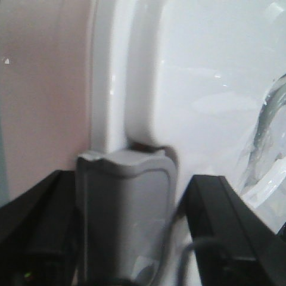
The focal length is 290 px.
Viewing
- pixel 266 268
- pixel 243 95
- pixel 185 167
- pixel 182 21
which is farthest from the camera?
pixel 243 95

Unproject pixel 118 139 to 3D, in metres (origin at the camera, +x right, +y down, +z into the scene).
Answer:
(-0.008, -0.001, 0.092)

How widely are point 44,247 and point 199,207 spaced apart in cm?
4.9

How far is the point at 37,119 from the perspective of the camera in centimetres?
10.7

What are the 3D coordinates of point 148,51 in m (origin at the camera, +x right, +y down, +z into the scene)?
(0.001, -0.026, 0.082)

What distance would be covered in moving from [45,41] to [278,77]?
126 mm

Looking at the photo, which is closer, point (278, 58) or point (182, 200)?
point (182, 200)

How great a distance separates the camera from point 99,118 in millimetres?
88

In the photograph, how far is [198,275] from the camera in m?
0.156

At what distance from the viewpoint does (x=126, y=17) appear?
79 millimetres

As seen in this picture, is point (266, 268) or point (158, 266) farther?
point (158, 266)

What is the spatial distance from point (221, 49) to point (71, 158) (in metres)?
0.067

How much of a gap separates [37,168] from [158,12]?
0.259 feet

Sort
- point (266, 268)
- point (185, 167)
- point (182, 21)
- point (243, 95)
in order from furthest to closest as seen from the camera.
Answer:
point (243, 95) > point (185, 167) > point (182, 21) > point (266, 268)

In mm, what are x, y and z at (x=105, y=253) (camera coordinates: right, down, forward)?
(-12, 36, 97)

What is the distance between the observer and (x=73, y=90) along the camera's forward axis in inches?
3.59

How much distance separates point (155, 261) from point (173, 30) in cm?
8.2

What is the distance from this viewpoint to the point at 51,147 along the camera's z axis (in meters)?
0.109

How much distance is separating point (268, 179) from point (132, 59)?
187mm

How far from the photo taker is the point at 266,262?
66 millimetres

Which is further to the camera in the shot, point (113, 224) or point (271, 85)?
point (271, 85)

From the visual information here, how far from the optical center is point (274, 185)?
0.247 meters

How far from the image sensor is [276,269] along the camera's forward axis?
0.064 m
